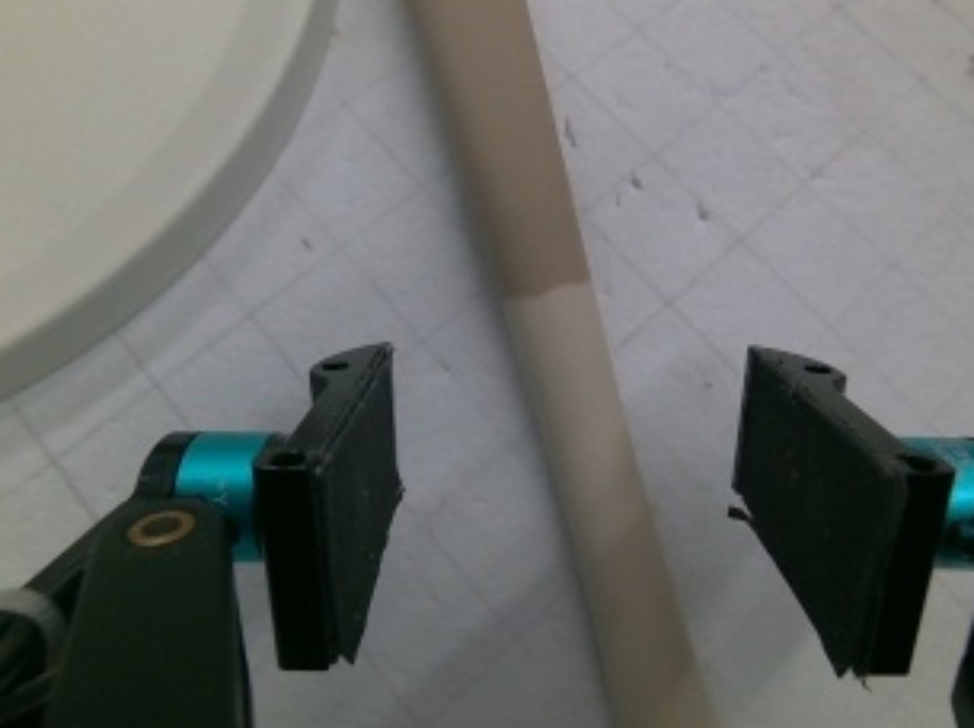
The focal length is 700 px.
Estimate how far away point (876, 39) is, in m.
0.148
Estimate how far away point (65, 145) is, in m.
0.119
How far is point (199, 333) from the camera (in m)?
0.122
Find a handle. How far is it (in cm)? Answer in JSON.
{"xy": [576, 378], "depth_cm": 11.9}
